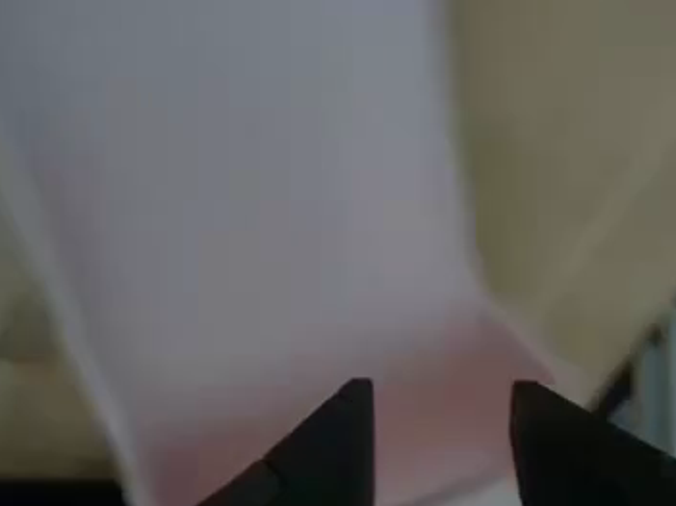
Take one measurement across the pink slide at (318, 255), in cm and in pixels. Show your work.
Actual size ≈ 10.7 cm
Opposite edges: (61, 324), (466, 216)
Size in the image = √((466 - 61)² + (324 - 216)²) = 419 px
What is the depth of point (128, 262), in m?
0.145
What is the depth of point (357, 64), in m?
0.137
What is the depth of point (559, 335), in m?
0.224
